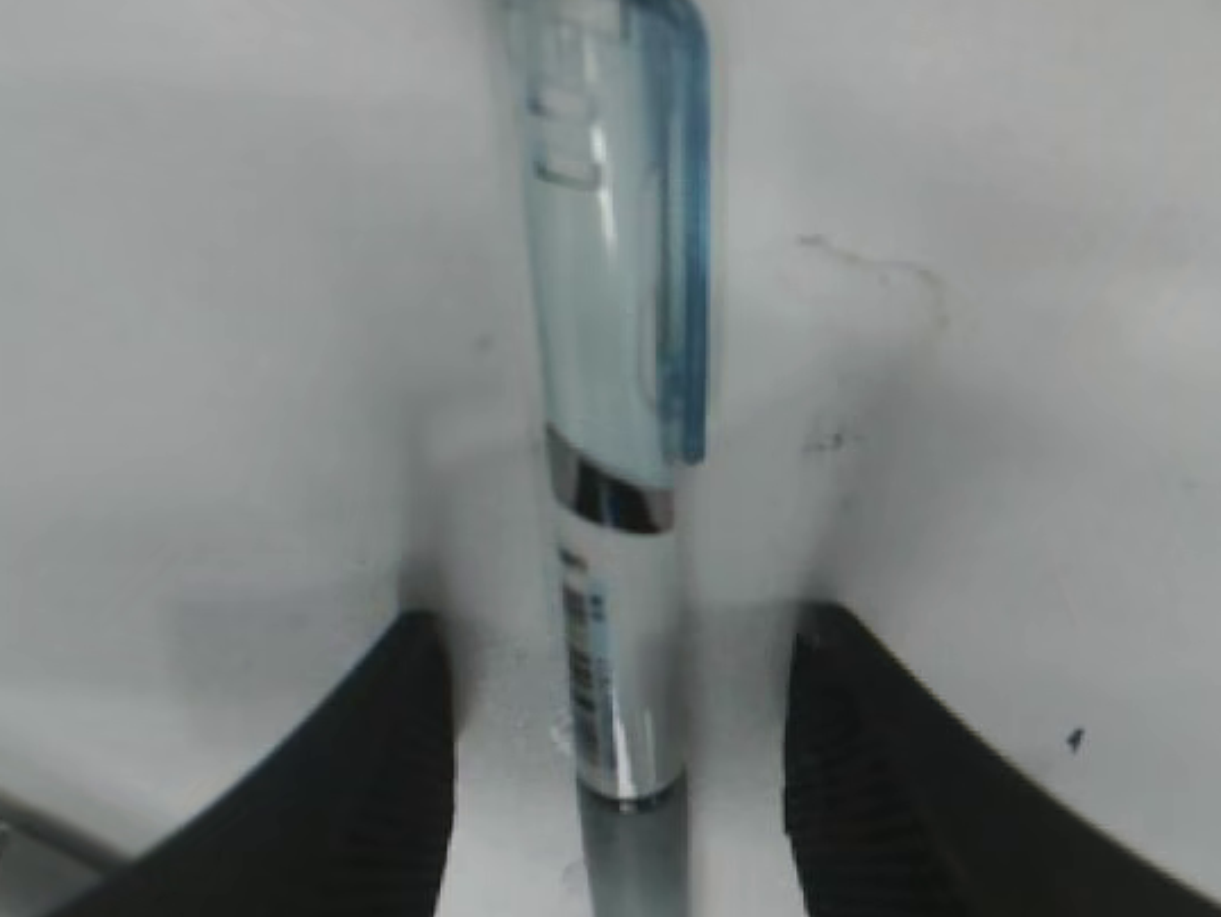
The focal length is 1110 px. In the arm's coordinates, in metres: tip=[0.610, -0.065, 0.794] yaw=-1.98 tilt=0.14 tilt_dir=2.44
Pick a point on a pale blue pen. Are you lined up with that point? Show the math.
Pale blue pen: pixel (609, 455)
Spot straight below the gripper: (613, 641)
Offset right in the image ≈ 0.000 m
Offset up in the image ≈ 0.030 m
Image right, in the arm's axes = (cos(yaw), sin(yaw)) = (cos(-1.98), sin(-1.98)) = (-0.398, -0.917)
Image up, in the arm's axes = (-sin(yaw), cos(yaw)) = (0.917, -0.398)
Move = offset right * image right + offset up * image up = 0.000 * (-0.398, -0.917) + 0.030 * (0.917, -0.398) = (0.028, -0.012) m
Target = tip + move = (0.610, -0.065) + (0.028, -0.012) = (0.638, -0.077) m
Distance to move = sqrt(0.028^2 + (-0.012)^2) = 0.030 m
Lined up (within 0.02 m)? 0.030 >= 0.02, so no
